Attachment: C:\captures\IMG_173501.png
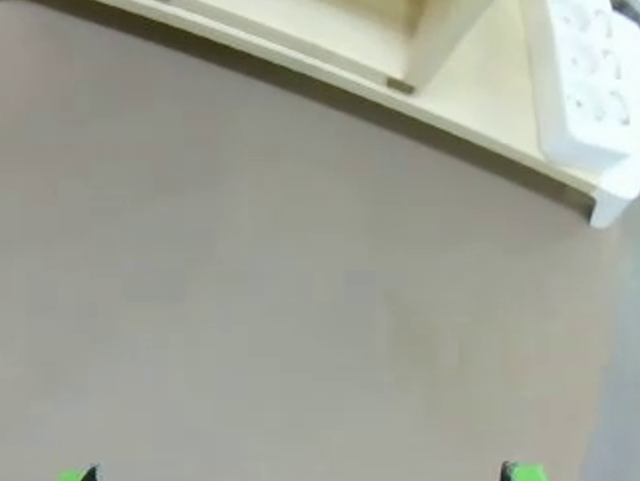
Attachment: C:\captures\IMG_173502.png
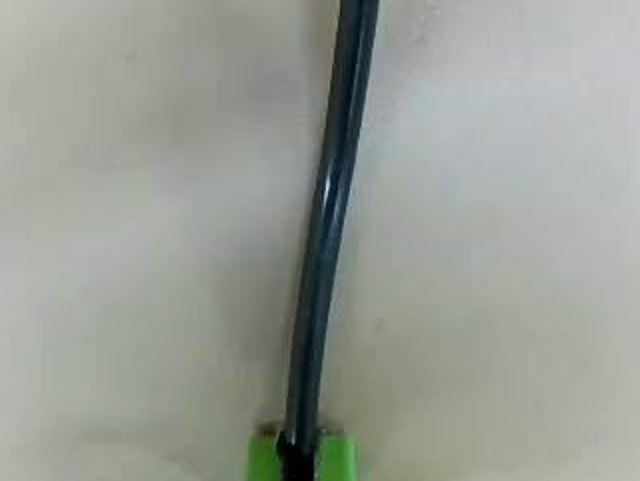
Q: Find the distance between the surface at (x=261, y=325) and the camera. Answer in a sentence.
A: It's roughly 15 cm from the lens.
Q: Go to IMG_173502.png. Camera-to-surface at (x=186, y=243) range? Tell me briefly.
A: About 14 cm from the camera.
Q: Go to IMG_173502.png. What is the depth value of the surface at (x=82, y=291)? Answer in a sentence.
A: I'd estimate 15 cm.
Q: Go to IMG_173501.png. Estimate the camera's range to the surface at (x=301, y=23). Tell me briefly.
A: Around 52 cm.
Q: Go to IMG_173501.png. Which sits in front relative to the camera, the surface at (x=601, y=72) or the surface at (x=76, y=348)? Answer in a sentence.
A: The surface at (x=76, y=348) is closer to the camera.
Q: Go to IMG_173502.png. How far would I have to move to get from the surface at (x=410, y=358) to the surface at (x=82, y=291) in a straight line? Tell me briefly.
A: 7 cm
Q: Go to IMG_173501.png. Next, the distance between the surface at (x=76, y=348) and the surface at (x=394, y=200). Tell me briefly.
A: About 27 cm apart.
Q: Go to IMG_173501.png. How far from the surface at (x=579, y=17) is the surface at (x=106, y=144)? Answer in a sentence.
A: I'd say 39 cm.
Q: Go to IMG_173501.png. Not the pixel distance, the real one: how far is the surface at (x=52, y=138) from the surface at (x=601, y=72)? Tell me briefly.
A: 43 cm or so.
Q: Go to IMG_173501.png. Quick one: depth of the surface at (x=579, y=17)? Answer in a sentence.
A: It's about 56 cm away.
